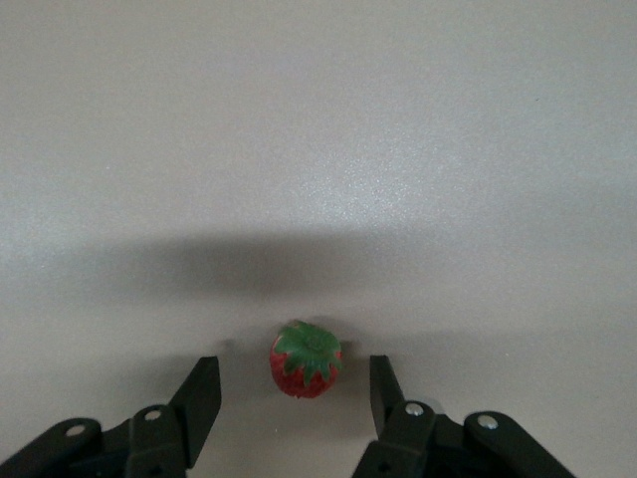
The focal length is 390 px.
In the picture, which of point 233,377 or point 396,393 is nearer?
point 396,393

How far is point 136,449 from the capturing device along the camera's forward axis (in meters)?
0.099

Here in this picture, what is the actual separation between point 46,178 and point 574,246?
0.240 m

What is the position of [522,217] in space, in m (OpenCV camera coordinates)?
(0.090, -0.010, 0.172)

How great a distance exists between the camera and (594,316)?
0.173 meters

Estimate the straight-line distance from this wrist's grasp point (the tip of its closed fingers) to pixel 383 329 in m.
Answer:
0.045

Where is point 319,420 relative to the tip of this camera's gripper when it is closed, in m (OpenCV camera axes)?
(0.010, 0.023, 0.011)

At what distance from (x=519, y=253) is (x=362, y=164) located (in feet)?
0.265

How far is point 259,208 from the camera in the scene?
17.2 cm

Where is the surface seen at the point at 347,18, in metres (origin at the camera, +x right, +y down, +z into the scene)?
(0.012, -0.099, 0.170)

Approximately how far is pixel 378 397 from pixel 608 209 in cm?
13.5

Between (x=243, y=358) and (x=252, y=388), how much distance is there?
0.015 m

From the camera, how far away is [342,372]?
175mm

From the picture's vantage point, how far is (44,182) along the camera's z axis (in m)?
0.172

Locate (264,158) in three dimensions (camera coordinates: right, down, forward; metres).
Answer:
(-0.025, -0.036, 0.172)

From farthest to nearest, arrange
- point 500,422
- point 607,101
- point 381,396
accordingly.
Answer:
1. point 607,101
2. point 381,396
3. point 500,422

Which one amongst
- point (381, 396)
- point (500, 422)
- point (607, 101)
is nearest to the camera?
point (500, 422)

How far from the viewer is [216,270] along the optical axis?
17.3cm

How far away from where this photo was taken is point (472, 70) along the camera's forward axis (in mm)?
170

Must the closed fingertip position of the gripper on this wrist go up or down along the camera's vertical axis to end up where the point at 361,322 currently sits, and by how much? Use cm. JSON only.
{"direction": "up", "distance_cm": 2.3}

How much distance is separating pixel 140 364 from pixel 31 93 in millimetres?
132

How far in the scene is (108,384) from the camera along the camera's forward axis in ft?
0.573

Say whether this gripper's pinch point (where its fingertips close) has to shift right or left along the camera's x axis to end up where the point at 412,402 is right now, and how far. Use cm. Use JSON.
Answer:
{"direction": "right", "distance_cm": 4.0}

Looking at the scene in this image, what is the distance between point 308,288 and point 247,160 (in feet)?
0.207

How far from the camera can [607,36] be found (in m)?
0.169

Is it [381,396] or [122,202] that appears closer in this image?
[381,396]
